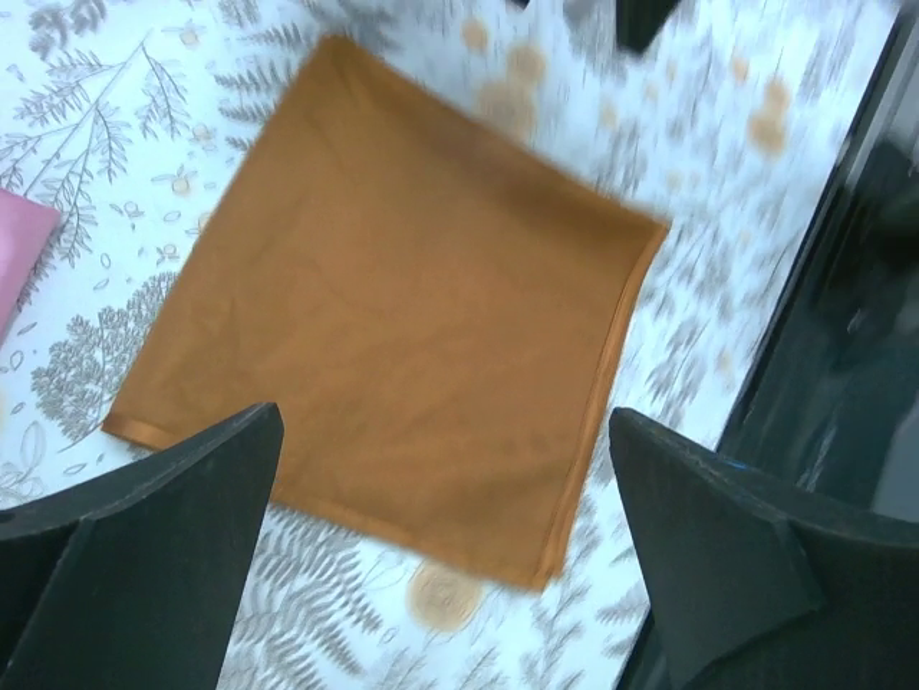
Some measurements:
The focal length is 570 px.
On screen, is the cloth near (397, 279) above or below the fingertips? Above
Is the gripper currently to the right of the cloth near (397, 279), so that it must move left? Yes
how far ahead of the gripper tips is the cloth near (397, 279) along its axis 15.0 centimeters
